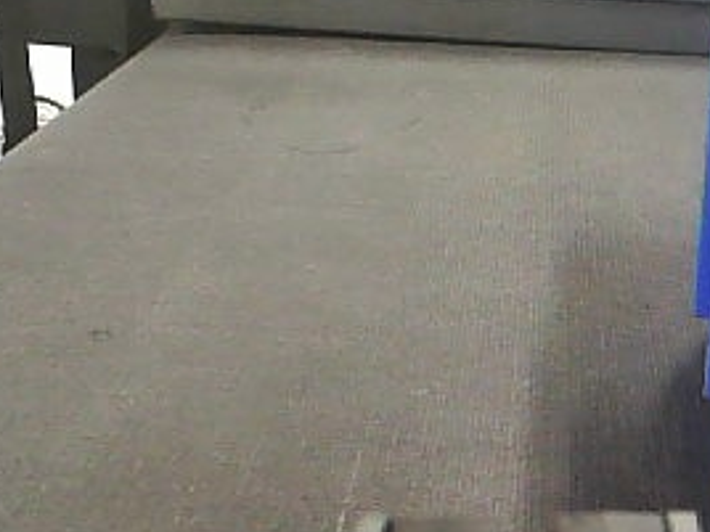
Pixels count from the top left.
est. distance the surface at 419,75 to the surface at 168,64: 18 centimetres.
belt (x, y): 218,337
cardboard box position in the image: Not in the image.
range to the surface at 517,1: 98 centimetres.
